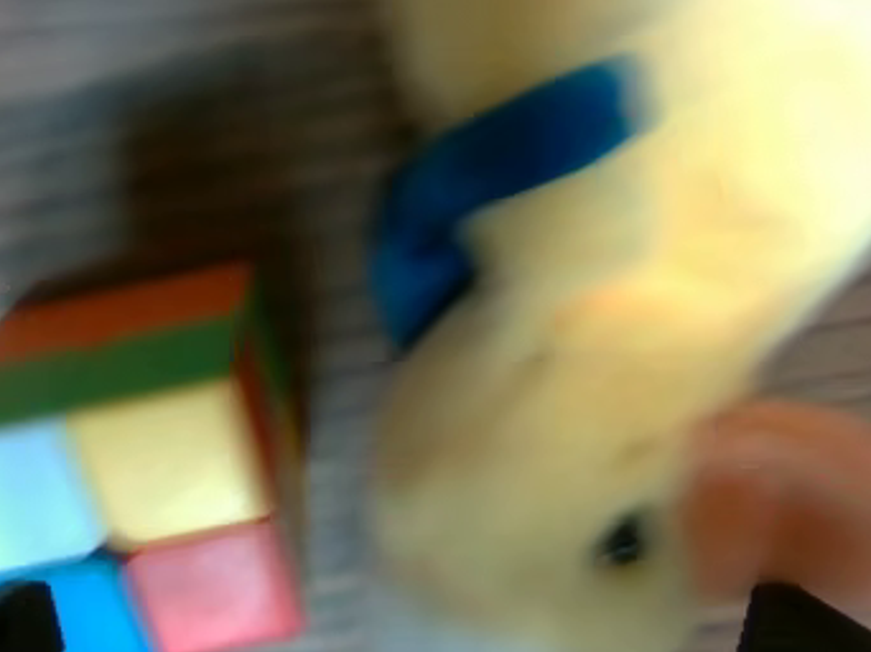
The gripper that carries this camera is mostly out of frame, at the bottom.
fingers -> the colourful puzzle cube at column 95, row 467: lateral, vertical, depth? Left 0.042 m, up 0.004 m, forward 0.027 m.
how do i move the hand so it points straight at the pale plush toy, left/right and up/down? Right 0.033 m, up 0.062 m.
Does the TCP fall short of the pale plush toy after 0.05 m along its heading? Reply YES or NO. NO.
